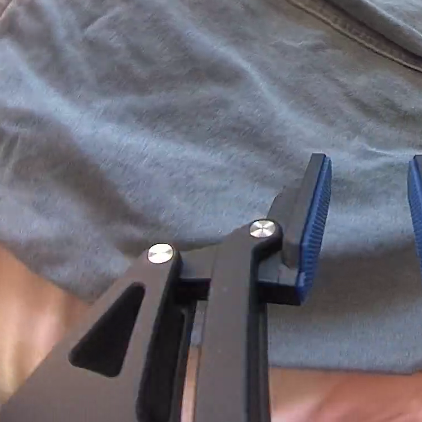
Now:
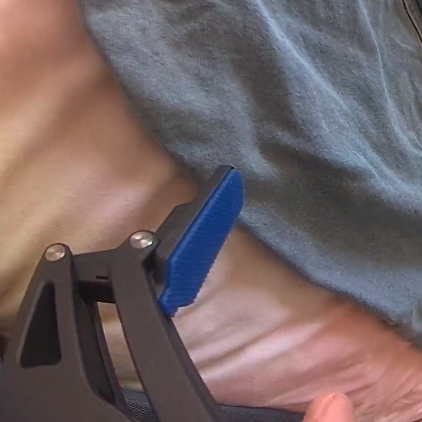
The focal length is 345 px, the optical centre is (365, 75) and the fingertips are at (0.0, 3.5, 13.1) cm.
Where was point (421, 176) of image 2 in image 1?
[385, 192]
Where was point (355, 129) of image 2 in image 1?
[244, 181]
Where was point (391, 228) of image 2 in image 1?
[363, 272]
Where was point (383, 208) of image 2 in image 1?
[328, 257]
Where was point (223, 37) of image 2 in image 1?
[37, 158]
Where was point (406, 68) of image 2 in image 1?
[314, 68]
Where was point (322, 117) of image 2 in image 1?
[172, 193]
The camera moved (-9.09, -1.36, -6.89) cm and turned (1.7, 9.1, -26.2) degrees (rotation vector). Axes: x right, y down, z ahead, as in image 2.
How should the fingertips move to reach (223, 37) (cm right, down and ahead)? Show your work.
Match in image 1: (37, 158)
Lens distortion: too large to triangulate
Depth by eye ≈ 13.7 cm
Right of the camera ≈ -6.1 cm
Down from the camera ≈ -1.6 cm
Offset = (right, down, depth) - fingertips = (-6.1, -1.6, 13.7) - (0.0, 3.5, 13.1) = (-6.1, -5.1, 0.6) cm
Between the fingers? no
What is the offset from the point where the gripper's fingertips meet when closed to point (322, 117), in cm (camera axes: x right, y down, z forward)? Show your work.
Match in image 1: (172, 193)
Lens distortion: too large to triangulate
Depth by eye ≈ 18.0 cm
Right of the camera = (x - centre x) × depth / focal length = (322 - 365) × 18.0 / 345 = -2.2 cm
Down from the camera = (y - centre y) × depth / focal length = (117 - 75) × 18.0 / 345 = 2.2 cm
Offset = (right, down, depth) - fingertips = (-2.2, 2.2, 18.0) - (0.0, 3.5, 13.1) = (-2.2, -1.3, 4.9) cm
Between the fingers? no
